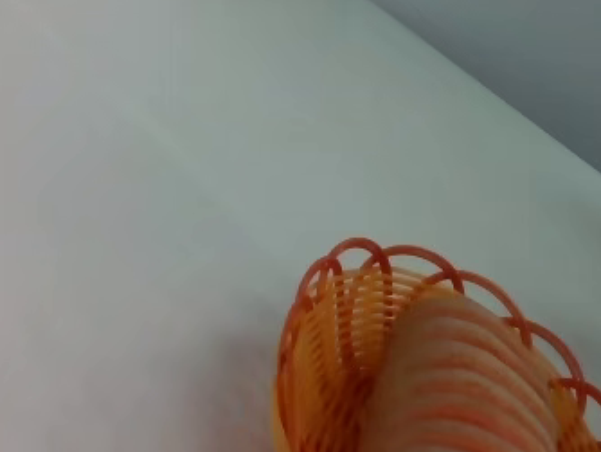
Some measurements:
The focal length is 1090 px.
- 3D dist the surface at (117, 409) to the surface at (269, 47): 35.1cm
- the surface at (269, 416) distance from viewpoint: 36.7cm
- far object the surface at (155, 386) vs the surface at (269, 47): the surface at (269, 47)
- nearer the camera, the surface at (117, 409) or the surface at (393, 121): the surface at (117, 409)
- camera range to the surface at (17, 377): 32.4cm
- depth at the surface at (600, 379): 51.4cm
